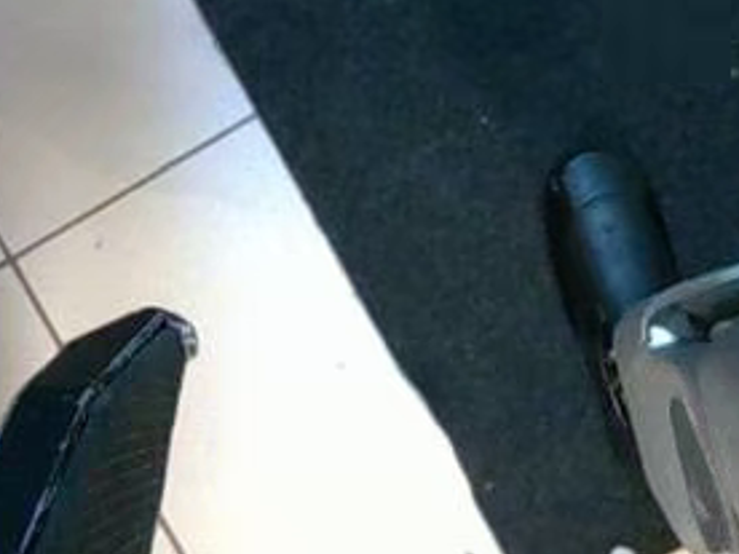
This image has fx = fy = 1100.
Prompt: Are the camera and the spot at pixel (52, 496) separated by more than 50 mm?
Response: Yes

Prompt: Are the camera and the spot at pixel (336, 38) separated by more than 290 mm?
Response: Yes

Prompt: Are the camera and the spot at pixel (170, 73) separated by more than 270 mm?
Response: Yes

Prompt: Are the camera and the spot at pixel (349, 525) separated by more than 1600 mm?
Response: No

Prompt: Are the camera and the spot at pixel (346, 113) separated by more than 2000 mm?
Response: No

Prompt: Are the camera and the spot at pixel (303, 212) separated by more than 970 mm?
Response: No

